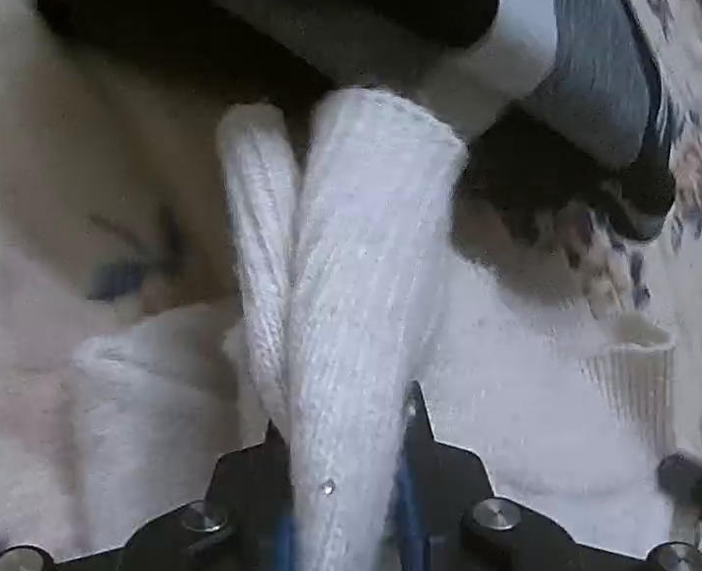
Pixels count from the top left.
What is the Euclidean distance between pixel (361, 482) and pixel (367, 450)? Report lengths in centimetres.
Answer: 0.5 centimetres
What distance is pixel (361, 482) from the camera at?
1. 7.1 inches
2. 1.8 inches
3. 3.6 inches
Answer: 3
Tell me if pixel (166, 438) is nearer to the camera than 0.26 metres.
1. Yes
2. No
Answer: 1
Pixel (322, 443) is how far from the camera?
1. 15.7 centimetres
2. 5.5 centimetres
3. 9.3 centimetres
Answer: 3
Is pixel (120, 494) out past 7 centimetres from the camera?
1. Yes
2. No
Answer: 1
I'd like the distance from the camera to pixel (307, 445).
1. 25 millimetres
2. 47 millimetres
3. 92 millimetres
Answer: 3
